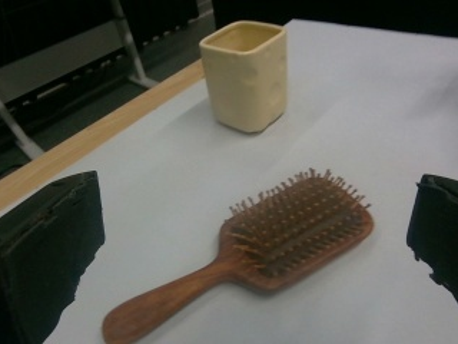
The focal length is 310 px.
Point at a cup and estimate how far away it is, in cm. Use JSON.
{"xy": [239, 91], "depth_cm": 36.0}
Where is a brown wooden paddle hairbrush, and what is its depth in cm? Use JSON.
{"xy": [285, 232], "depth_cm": 26.2}
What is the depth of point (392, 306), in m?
0.232
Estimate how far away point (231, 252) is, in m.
0.262
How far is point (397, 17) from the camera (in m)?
0.646
